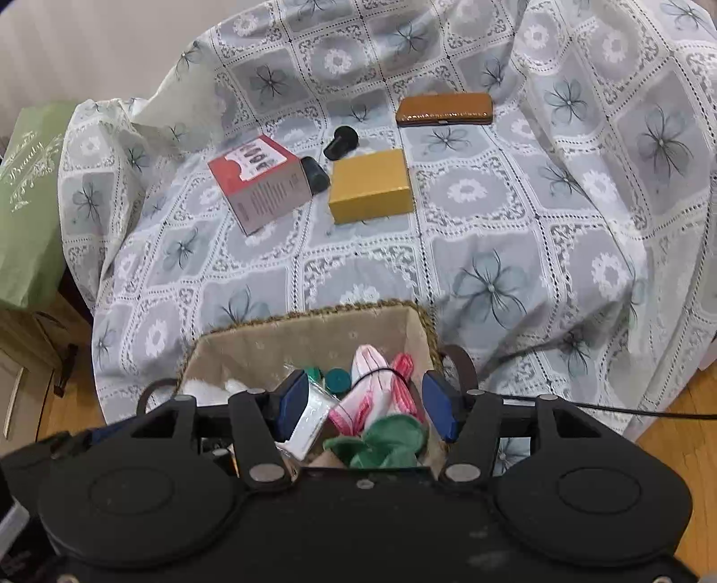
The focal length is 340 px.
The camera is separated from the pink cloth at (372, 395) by 25.3 centimetres.
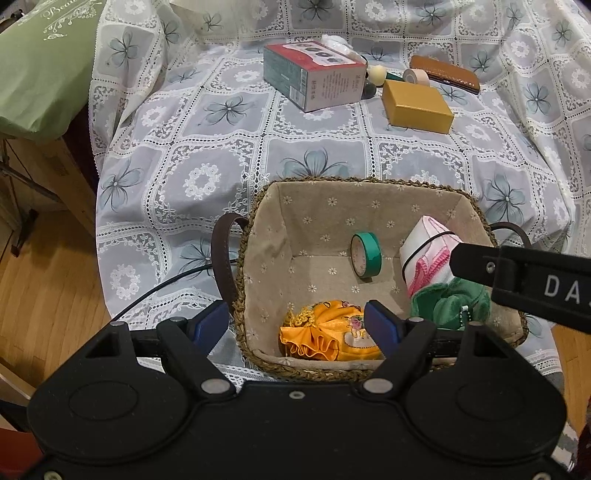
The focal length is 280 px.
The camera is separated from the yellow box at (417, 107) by 30.2 centimetres.
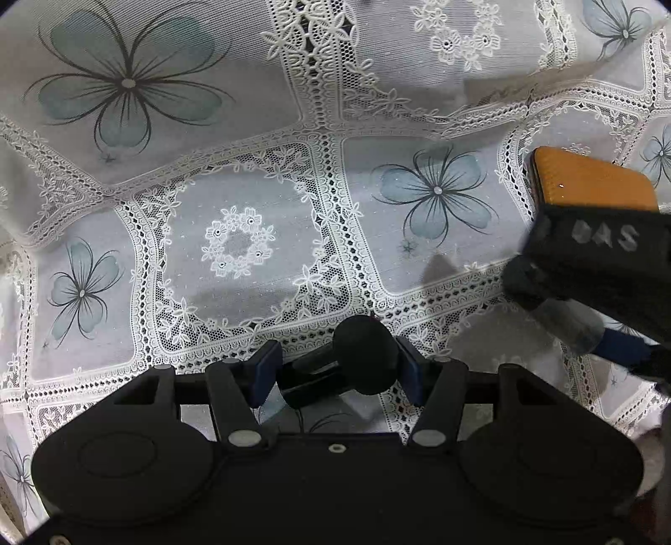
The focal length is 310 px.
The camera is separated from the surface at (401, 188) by 18.3 centimetres.
